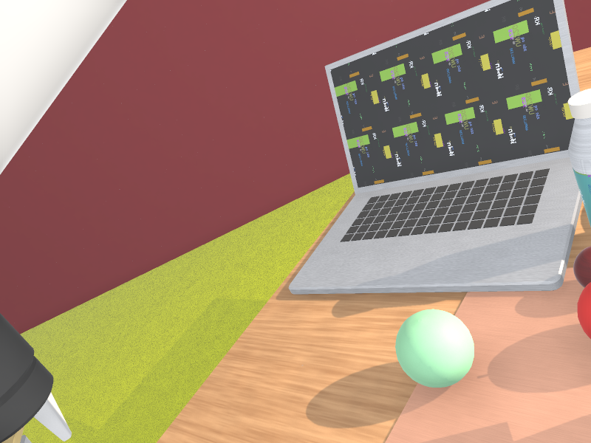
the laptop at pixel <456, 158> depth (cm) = 72
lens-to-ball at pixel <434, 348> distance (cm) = 42
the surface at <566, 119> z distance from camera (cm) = 62
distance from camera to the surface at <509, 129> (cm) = 67
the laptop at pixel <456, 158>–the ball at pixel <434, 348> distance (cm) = 38
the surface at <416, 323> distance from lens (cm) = 44
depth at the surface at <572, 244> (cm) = 53
